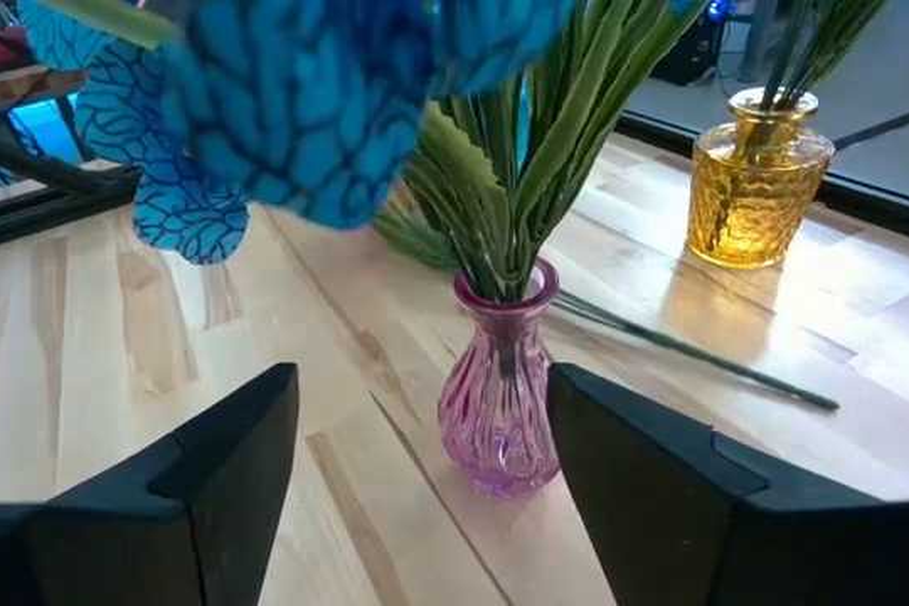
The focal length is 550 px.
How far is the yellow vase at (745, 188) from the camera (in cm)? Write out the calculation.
Actual size ≈ 9.8 cm
Edges: (712, 262), (781, 112)
Apparent size = √((781 - 712)² + (262 - 112)²) = 165 px
Depth = focal length · actual size / apparent size = 550 · 9.8 / 165 = 32.7 cm
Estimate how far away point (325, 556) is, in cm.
24.4
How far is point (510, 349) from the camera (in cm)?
20.6
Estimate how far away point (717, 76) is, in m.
2.91
